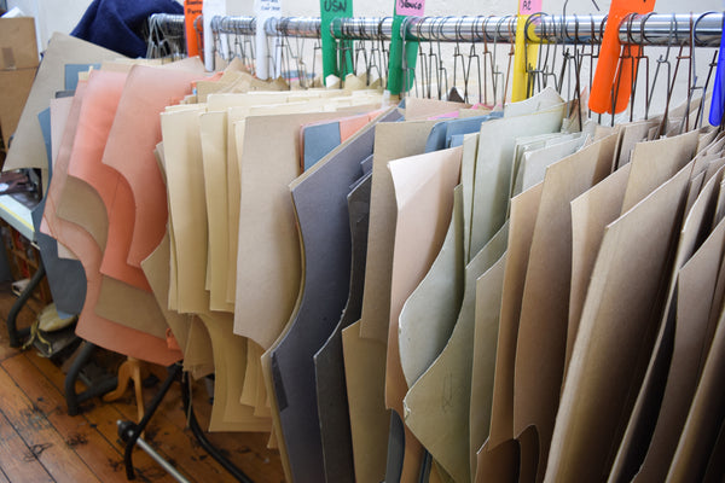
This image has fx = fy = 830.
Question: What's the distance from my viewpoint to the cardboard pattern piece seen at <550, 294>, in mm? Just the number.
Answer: 1559

